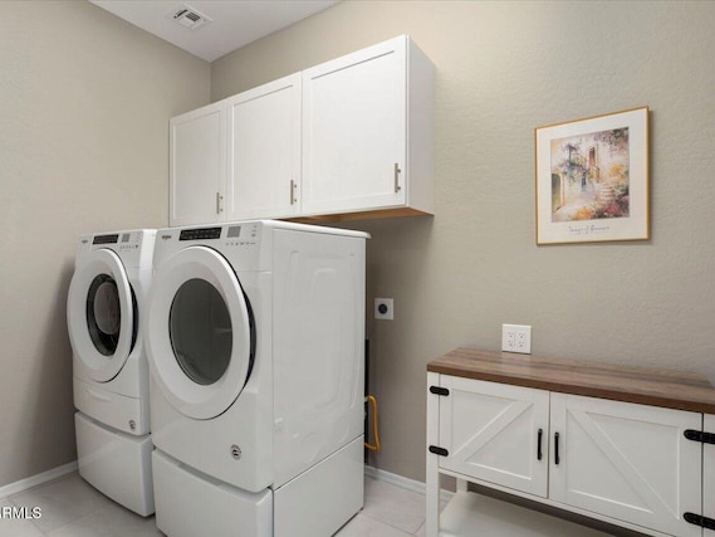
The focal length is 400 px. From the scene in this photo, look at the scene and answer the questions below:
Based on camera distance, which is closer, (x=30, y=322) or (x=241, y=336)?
(x=241, y=336)

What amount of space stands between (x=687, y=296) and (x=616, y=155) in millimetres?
604

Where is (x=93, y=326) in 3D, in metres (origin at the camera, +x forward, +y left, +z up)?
(2.14, 1.41, -0.31)

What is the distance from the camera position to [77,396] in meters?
2.16

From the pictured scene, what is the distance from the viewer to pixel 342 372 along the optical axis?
1819 millimetres

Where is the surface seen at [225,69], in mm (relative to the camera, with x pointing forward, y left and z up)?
(2971, 977, 1467)

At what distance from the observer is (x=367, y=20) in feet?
7.44

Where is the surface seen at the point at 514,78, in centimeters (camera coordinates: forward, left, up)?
(187, -73, 88)

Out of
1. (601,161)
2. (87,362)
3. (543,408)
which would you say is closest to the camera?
(543,408)

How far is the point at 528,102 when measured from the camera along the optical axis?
1.83m

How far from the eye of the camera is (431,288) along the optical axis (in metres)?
2.09

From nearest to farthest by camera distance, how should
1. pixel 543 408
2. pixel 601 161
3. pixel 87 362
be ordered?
pixel 543 408
pixel 601 161
pixel 87 362

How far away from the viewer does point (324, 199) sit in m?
2.04

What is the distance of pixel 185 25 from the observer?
2578 mm

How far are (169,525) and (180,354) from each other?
27.5 inches

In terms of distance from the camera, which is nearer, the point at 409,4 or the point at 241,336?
the point at 241,336

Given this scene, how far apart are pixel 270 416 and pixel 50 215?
182 centimetres

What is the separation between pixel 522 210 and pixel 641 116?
553 mm

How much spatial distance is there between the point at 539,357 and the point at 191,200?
226cm

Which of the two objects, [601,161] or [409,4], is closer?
[601,161]

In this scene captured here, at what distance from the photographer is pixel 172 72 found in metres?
2.82

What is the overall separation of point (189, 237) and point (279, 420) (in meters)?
0.79

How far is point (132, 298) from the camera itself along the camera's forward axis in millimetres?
1877
